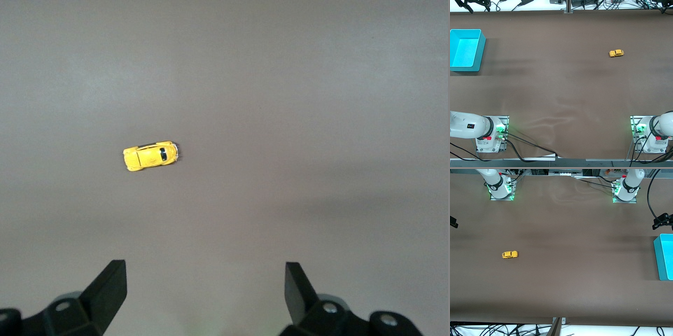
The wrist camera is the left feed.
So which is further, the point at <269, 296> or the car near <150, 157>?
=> the point at <269, 296>
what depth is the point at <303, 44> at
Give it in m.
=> ~0.502 m
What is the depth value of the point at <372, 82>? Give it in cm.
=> ~51.4 cm
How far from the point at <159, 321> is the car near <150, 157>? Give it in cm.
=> ~40.2 cm
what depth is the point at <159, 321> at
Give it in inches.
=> ~25.1 in
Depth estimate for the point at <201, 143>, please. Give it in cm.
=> ~54.7 cm
